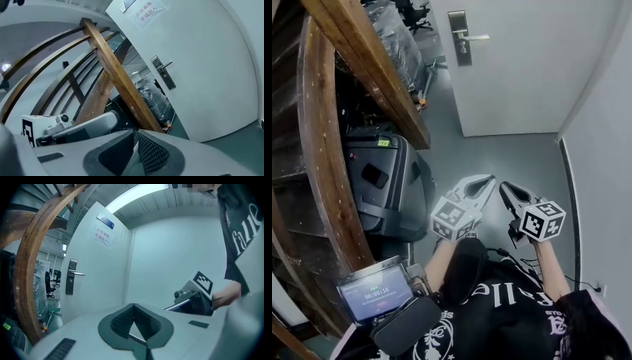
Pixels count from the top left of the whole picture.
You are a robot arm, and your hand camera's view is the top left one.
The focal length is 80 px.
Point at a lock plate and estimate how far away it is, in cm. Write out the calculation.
Location: (162, 73)
Opposite edges: (153, 57), (173, 88)
Size in pixels = √((173 - 153)² + (88 - 57)²) = 37 px
True size ≈ 34.3 cm
Depth = focal length · true size / size in pixels = 80 · 34.3 / 37 = 74.2 cm
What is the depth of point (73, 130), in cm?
9.3
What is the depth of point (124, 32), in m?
0.741
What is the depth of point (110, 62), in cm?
88.5
